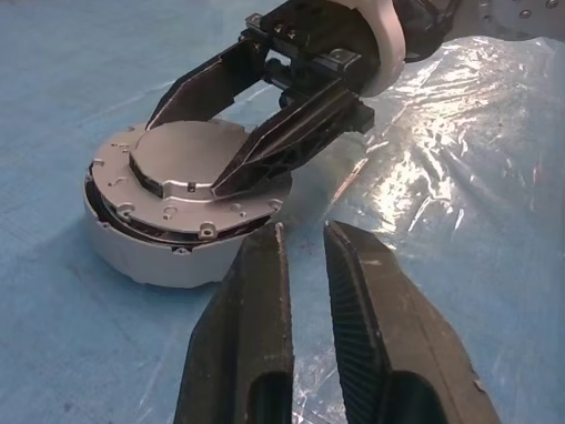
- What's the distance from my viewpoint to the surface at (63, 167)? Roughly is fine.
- Around 25 cm.
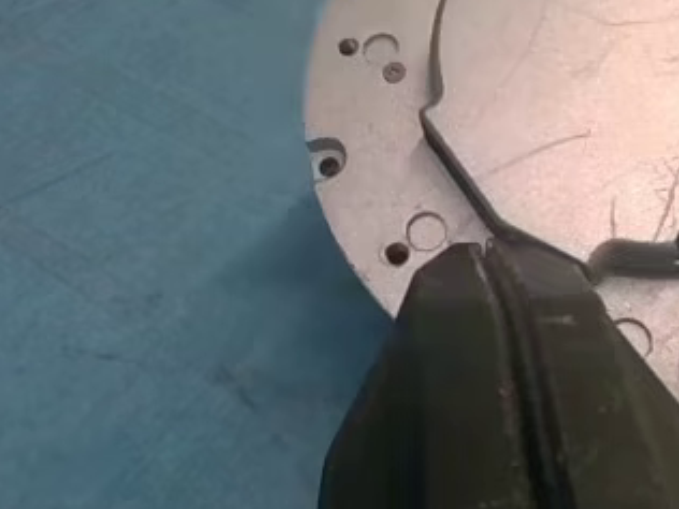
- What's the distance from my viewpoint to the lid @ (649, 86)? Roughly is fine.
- Around 10 cm.
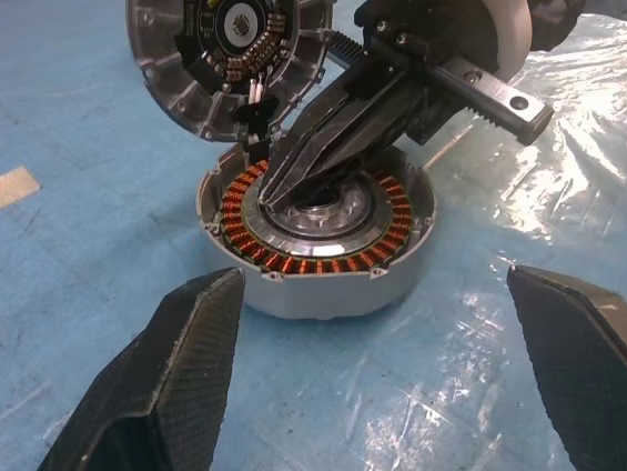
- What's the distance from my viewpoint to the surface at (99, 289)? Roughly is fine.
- Around 18 cm.
